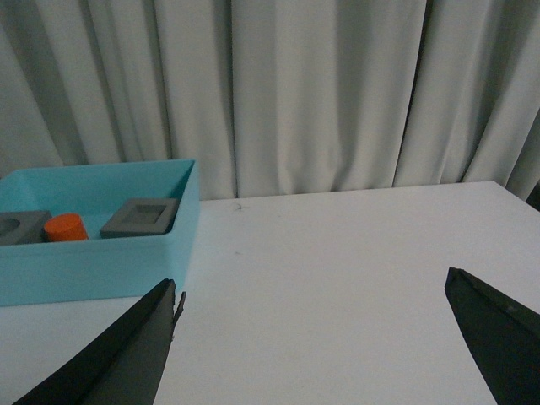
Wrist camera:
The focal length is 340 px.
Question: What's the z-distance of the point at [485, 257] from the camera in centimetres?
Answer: about 51.4 centimeters

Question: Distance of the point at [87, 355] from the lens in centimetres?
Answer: about 6.9 centimeters

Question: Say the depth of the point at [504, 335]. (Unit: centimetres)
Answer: about 7.8 centimeters

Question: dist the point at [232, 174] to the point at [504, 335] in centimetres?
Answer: about 60.6 centimeters

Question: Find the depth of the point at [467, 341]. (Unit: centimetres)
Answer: about 9.2 centimeters

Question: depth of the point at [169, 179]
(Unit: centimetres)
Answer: about 61.1 centimeters

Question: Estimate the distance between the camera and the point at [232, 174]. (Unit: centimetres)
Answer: about 66.3 centimeters

